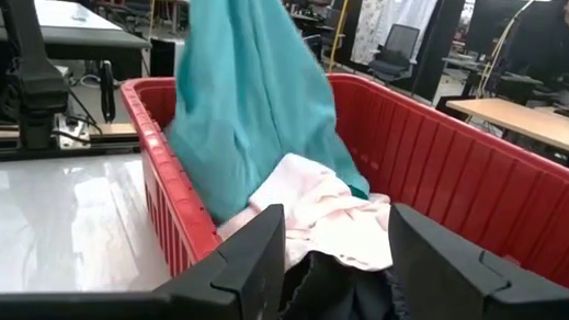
What distance separates point (543, 136) from the camera?
a) 3649 millimeters b) 1680 millimeters c) 7929 millimeters d) 773 millimeters
b
Of the two, point (118, 203) and point (525, 129), which one is farther back?
a) point (525, 129) b) point (118, 203)
a
Is the separation between point (390, 195) and the camera under 510 millimeters?
a) Yes b) No
b
Nearer to camera: point (9, 0), or point (205, 240)?
a) point (9, 0) b) point (205, 240)
b
distance camera point (25, 122)
a) 327 millimeters b) 1352 millimeters c) 665 millimeters d) 2748 millimeters
c
Find the real distance, not the image one, between point (205, 240) and point (525, 129).
a) 1976 millimeters b) 4484 millimeters c) 2977 millimeters
a
